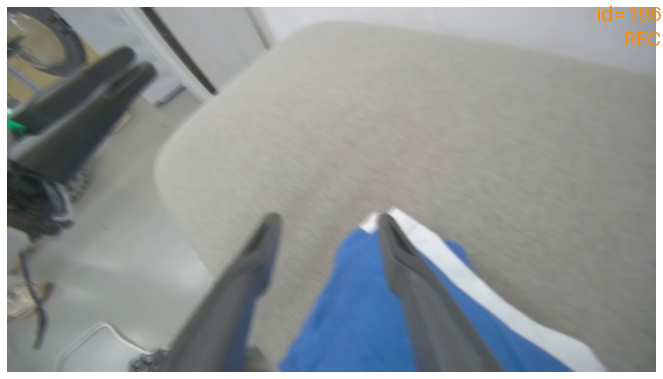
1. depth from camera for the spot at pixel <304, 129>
34.0 cm
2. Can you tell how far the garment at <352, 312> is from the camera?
16.5 cm
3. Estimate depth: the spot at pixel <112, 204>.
117.5 cm
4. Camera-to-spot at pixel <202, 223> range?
34.2 cm
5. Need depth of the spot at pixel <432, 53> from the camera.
36.2 cm
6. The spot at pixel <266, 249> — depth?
8.8 cm
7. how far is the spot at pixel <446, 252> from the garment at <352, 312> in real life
7.3 cm
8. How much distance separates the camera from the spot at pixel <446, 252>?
15.9 cm
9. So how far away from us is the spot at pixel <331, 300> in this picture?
17.9 cm
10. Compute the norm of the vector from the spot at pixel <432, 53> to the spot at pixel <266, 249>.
39.1 cm
